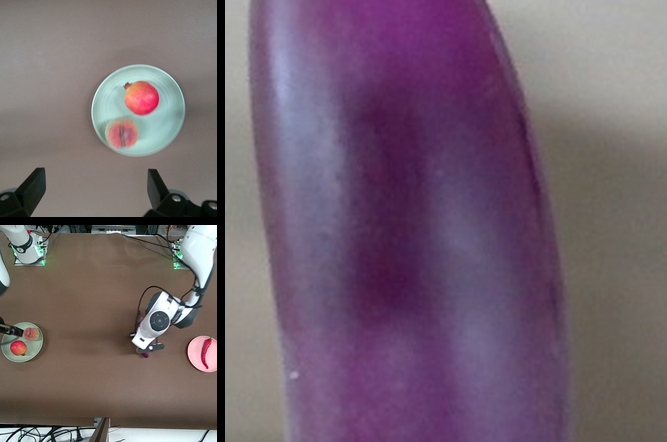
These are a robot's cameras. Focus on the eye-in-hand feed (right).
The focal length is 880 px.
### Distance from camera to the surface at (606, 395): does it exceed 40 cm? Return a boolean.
false

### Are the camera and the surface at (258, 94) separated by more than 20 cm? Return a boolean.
false

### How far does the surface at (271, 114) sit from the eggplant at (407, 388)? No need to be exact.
Straight line: 4 cm.

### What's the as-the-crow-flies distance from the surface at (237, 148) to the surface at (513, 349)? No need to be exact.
Close to 12 cm.

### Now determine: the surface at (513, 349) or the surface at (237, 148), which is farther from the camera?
The surface at (237, 148) is the more distant one.

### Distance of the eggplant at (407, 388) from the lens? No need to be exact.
Roughly 10 cm.

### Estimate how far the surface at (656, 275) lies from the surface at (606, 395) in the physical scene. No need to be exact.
About 3 cm apart.

